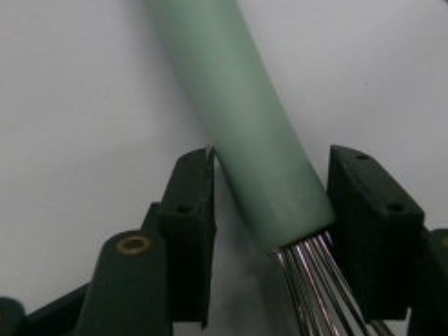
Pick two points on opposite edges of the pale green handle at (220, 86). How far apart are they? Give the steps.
Actual size ≈ 1.9 cm
Opposite edges: (190, 101), (264, 66)
Size in pixels = √((264 - 190)² + (101 - 66)²) = 82 px
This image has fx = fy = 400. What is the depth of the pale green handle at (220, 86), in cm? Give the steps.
Distance from the camera = focal length · actual size / size in pixels = 400 · 1.9 / 82 = 9.3 cm
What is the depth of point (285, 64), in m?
0.129
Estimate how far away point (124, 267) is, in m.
0.062
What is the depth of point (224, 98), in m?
0.090
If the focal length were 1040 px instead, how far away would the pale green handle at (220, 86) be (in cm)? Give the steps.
Distance from the camera = focal length · actual size / size in pixels = 1040 · 1.9 / 82 = 24.1 cm
